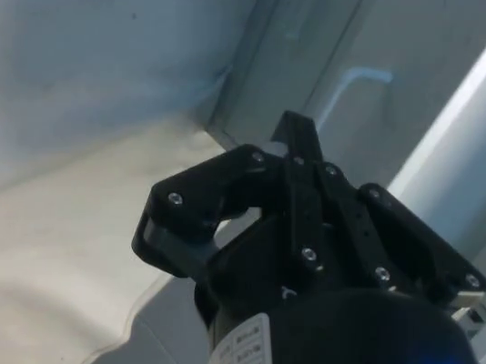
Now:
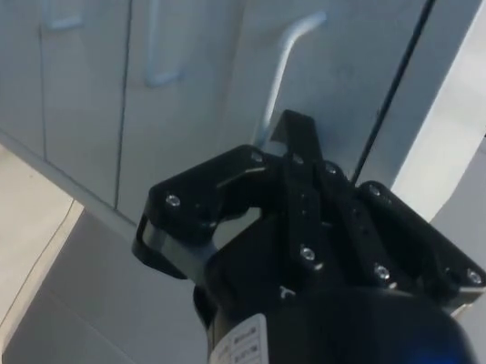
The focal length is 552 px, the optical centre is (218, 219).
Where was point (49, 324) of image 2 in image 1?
hidden
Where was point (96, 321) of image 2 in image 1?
[155, 324]
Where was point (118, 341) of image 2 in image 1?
[171, 348]
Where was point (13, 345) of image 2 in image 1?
hidden
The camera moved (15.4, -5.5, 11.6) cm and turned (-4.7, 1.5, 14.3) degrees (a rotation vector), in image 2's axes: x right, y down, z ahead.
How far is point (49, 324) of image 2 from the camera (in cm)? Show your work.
Same point in image 1: hidden, so can't triangulate
Estimated depth ≈ 142.9 cm
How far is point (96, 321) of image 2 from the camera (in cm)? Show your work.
Same point in image 1: (155, 324)
Lens distortion: small
With the camera's turn undone = (155, 324) rotated by (4.7, -1.5, -14.3) degrees = (163, 292)
Disparity in x = 163 − 96 = 67 px
Pixels from centre = 163 − 218 = -55 px
Depth = (focal length × move right − pixels from centre × move ahead) ÷ disparity = (552 × 15.4 − (-55) × 11.6) ÷ 67 = (8500.8 − (-638)) ÷ 67 = 9138.8 ÷ 67 = 136.4 cm
